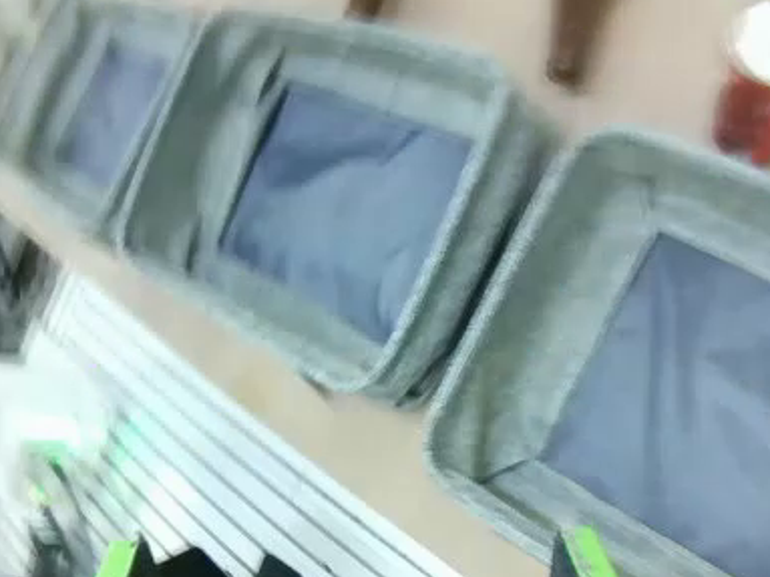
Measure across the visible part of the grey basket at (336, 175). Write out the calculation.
True span ~ 22.6 cm
Edges: (255, 334), (404, 35)
Apparent span = sqrt((404 - 255)**2 + (334 - 35)**2) = 334 px
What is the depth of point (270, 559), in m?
0.739
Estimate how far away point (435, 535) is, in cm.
48.6
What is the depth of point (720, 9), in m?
0.414
